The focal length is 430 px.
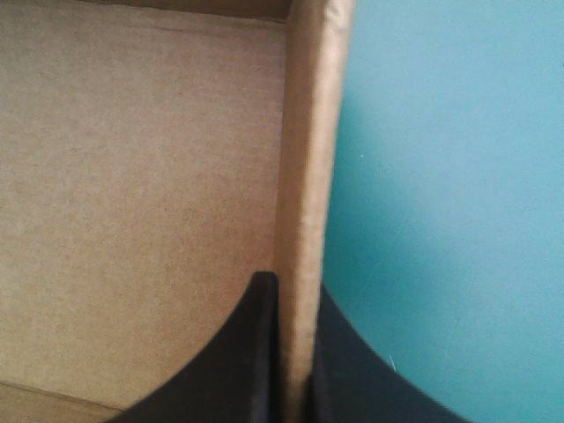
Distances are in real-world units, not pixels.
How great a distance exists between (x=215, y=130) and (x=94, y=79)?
0.163 feet

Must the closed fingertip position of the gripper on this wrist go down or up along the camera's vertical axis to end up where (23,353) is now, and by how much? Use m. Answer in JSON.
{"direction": "down", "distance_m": 0.034}

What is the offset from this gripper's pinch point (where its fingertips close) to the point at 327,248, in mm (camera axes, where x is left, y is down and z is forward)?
(-21, -4, 92)

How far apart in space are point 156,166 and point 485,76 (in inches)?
6.00

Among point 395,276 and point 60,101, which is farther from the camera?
point 395,276

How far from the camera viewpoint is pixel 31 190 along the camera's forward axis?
172mm

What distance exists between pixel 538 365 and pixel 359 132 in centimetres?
13.3

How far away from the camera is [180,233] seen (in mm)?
168

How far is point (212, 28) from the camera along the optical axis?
15.8 centimetres

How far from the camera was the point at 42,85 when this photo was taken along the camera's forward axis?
168 mm

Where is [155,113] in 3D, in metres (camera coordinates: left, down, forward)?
(0.047, -0.029, 0.164)

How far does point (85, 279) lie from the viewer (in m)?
0.173

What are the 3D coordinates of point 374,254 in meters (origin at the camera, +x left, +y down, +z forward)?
(-0.045, 0.031, 0.210)

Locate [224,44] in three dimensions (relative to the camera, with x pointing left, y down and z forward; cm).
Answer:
(2.1, -5.3, 15.8)

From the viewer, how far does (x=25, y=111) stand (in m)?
0.170

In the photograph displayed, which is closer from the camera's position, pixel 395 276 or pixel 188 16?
pixel 188 16

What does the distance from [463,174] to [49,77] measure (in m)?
0.180

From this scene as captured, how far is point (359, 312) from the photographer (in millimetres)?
211

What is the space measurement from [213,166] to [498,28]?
5.75 inches

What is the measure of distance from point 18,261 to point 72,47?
0.286 ft

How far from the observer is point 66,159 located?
170mm

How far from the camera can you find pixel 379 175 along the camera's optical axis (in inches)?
8.29

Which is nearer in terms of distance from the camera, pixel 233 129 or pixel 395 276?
pixel 233 129

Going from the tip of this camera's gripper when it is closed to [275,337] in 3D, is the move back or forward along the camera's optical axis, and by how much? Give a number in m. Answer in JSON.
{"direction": "back", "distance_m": 0.027}

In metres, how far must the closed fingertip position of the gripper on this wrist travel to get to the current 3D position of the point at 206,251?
0.054
